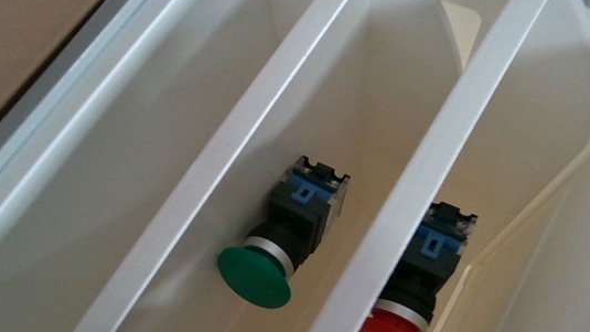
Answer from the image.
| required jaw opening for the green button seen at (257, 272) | 3.8 centimetres |
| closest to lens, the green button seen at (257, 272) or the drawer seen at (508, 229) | The green button |
